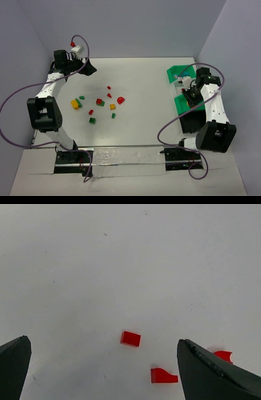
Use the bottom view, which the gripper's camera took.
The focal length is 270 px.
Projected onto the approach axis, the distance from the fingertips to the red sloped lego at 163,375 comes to 7.7 cm.
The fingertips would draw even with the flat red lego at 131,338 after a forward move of 11.8 cm.
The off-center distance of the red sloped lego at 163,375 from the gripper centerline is 7.1 cm right.
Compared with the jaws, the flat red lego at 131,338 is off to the right.
